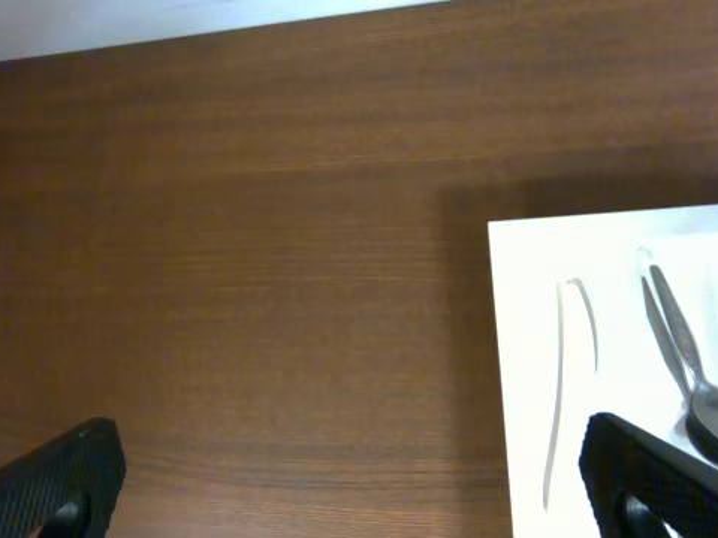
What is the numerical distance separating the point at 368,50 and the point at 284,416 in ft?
1.082

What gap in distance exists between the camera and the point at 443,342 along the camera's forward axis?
386 mm

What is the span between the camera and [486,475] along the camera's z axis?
36.5 cm

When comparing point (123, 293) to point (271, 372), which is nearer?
point (271, 372)

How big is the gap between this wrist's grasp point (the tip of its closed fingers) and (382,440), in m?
0.306

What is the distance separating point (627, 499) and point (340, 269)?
13.29 inches

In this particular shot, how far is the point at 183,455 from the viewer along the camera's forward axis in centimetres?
41.1

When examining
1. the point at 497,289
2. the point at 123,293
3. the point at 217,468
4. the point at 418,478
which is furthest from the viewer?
the point at 123,293

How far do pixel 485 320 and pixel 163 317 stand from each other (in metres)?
0.280

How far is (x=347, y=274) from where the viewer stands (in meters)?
0.410

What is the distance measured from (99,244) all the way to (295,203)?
0.645 ft

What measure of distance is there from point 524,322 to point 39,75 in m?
0.540

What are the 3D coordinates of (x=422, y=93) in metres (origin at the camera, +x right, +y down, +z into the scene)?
(0.055, -0.153, 0.423)

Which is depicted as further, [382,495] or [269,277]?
[269,277]

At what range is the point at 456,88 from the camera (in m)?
0.418

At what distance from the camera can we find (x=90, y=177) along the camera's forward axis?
0.473m

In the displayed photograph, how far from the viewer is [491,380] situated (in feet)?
1.231

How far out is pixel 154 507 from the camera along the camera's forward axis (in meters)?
0.408

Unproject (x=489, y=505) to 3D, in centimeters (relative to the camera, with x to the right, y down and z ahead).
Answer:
(9.8, 17.7, 36.1)

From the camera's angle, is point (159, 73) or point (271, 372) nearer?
point (271, 372)

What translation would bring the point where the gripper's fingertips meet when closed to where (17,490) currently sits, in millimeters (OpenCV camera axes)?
(-46, -3, -28)

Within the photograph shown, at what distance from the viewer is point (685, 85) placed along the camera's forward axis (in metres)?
0.383

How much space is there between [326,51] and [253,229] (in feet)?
0.584

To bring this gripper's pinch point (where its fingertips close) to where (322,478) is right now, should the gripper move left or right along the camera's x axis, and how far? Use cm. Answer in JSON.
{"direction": "left", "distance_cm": 2.8}

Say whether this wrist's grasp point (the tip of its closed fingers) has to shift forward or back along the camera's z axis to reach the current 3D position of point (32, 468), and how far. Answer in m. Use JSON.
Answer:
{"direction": "back", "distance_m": 0.024}

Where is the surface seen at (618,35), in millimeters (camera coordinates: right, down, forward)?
(215, -194, 400)

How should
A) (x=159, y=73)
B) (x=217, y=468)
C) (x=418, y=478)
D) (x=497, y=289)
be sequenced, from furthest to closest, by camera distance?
(x=159, y=73) → (x=217, y=468) → (x=418, y=478) → (x=497, y=289)
